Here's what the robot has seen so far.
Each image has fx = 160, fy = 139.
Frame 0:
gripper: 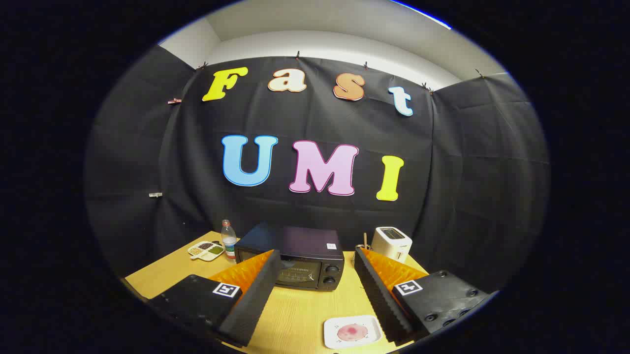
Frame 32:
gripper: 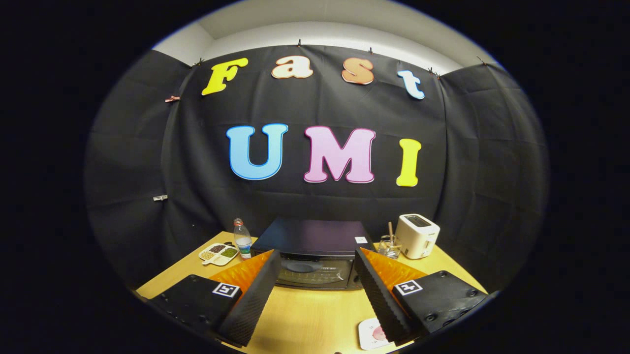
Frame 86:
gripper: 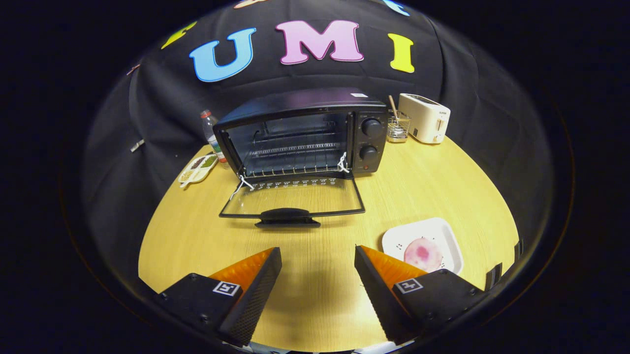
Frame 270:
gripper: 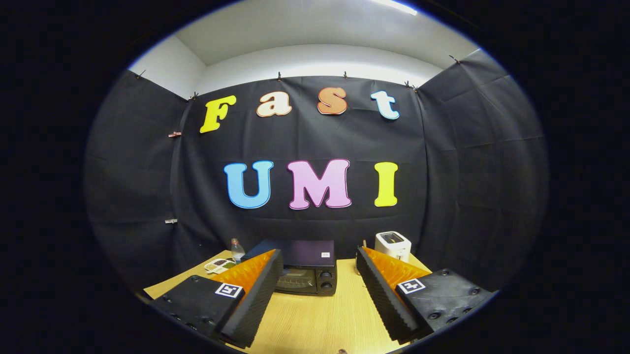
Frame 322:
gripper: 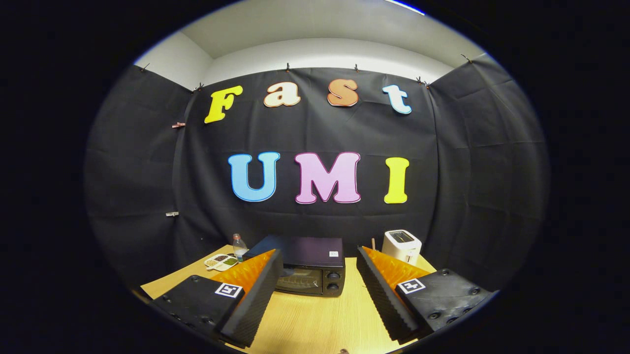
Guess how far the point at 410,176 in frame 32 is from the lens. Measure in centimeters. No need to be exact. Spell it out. eighty-two centimetres
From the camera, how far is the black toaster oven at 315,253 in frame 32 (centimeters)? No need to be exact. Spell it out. thirty-four centimetres
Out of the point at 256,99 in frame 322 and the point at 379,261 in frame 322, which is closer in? the point at 379,261 in frame 322
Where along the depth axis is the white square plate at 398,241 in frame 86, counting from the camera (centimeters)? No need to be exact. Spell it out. twenty-four centimetres
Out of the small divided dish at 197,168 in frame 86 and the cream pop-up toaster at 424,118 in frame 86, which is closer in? the cream pop-up toaster
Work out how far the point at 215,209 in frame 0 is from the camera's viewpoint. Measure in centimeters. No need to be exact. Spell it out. seventy-seven centimetres
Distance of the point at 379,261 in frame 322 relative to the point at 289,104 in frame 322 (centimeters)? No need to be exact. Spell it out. one hundred four centimetres
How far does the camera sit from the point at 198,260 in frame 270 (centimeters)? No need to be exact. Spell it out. eighty centimetres
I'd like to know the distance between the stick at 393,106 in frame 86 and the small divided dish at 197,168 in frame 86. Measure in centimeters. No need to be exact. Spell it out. seventy-five centimetres
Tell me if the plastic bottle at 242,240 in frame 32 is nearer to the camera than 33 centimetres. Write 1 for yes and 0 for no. 0
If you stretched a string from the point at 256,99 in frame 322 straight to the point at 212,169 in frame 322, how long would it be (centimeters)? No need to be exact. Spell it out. sixty centimetres
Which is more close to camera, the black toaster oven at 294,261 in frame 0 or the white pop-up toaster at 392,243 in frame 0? the black toaster oven
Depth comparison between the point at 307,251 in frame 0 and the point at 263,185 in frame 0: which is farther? the point at 263,185 in frame 0
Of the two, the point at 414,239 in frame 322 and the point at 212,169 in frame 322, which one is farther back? the point at 212,169 in frame 322
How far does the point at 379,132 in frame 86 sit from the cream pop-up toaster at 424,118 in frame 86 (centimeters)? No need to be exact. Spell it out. twenty-nine centimetres
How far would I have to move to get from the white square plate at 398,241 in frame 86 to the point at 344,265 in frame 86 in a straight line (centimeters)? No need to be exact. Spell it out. eleven centimetres
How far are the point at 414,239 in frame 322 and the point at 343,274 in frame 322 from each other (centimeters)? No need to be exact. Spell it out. thirty-eight centimetres
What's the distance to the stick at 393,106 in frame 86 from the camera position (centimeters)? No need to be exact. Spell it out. forty-seven centimetres
